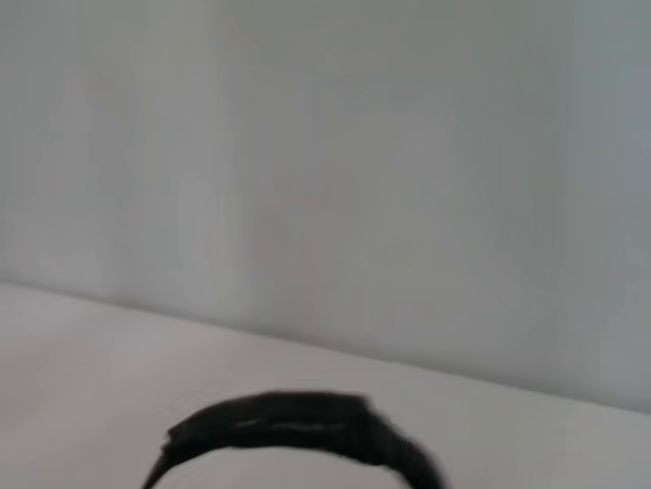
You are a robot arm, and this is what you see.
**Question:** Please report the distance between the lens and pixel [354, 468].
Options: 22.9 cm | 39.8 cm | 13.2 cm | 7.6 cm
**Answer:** 39.8 cm

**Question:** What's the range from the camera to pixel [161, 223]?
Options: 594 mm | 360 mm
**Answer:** 594 mm

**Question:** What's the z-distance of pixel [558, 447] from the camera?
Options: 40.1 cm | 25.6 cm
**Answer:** 40.1 cm

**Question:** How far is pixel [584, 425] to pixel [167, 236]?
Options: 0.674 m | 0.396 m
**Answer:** 0.396 m

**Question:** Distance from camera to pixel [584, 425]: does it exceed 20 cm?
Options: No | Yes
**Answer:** Yes

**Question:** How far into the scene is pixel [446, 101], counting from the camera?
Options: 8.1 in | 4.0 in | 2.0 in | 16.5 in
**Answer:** 16.5 in

